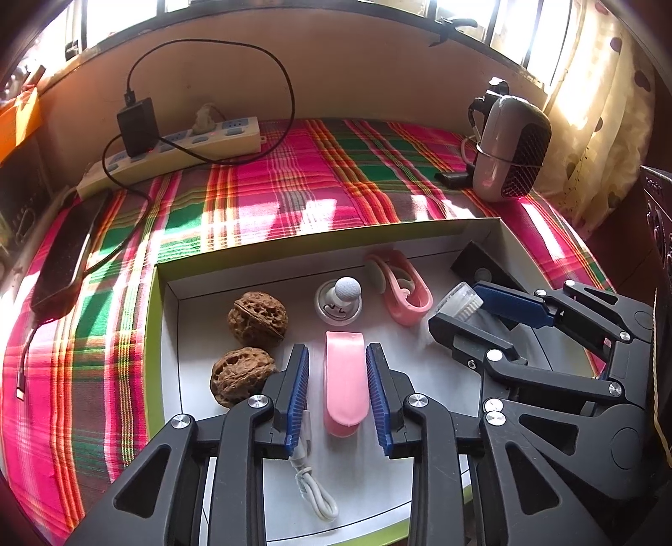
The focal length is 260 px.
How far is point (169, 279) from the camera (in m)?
0.124
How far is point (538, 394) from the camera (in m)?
0.073
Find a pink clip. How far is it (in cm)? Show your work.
Position in the image: (409, 302)
Edge pixels: (383, 294), (419, 275)
Size in the image = sqrt((419 - 383)^2 + (294 - 275)^2) = 41 px
Actual size ≈ 2.5 cm
Depth = focal length * actual size / size in the image = 260 * 2.5 / 41 = 15.9 cm
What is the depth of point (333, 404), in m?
0.096
